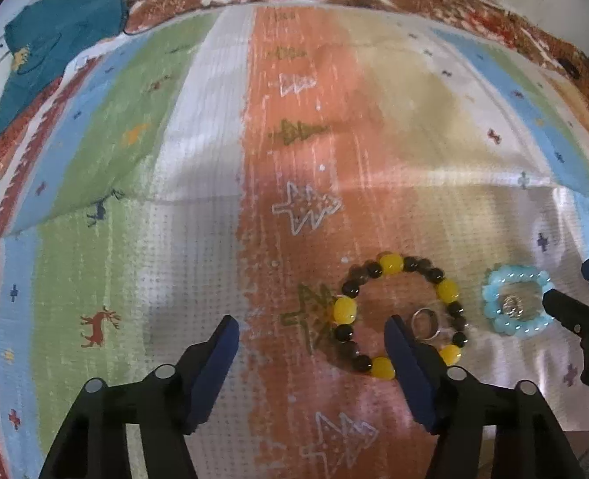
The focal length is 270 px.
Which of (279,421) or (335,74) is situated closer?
(279,421)

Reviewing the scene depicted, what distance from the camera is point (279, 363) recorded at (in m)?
0.12

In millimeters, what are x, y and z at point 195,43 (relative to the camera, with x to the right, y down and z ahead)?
(-134, -257, 263)

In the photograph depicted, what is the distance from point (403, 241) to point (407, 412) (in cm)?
10.1

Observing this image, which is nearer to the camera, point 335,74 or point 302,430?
point 302,430

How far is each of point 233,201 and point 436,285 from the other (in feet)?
0.44

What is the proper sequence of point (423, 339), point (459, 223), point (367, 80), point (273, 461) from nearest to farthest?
point (273, 461) → point (423, 339) → point (459, 223) → point (367, 80)

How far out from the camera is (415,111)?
0.20m

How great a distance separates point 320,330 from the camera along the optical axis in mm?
131

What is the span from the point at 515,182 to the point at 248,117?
23.2cm

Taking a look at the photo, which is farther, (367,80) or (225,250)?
(367,80)

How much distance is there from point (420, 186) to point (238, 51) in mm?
247

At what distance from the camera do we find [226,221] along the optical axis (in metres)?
0.16

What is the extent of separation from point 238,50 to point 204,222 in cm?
22.6

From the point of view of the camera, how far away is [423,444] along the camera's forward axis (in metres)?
0.10

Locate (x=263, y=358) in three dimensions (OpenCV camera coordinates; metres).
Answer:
(-0.016, 0.059, 0.123)

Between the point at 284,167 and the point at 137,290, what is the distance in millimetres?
121

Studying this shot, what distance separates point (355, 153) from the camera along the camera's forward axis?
0.585 feet

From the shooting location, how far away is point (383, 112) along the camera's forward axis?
0.20 metres

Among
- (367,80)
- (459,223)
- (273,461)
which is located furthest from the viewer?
(367,80)

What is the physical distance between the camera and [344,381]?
0.391ft

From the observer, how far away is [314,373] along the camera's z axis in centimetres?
12.0

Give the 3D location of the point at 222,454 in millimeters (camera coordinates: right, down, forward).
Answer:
(-38, 105, 97)
